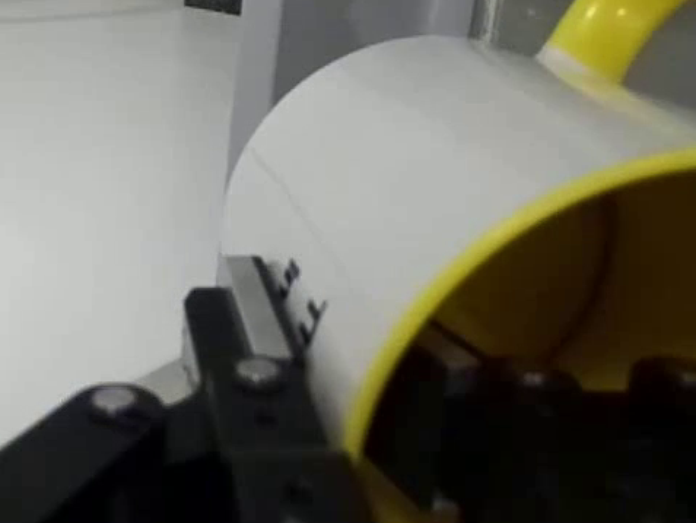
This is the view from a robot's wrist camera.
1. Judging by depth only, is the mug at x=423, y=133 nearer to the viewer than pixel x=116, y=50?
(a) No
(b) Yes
b
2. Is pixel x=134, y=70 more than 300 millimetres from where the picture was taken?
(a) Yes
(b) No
a
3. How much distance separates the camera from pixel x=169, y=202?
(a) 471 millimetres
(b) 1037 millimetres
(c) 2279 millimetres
a
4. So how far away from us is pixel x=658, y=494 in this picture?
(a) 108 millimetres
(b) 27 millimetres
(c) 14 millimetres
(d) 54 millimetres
a
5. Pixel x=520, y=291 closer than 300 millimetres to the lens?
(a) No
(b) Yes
b
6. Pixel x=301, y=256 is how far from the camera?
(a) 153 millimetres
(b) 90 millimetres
a
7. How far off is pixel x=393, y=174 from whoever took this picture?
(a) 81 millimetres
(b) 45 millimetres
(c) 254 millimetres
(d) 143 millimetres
d
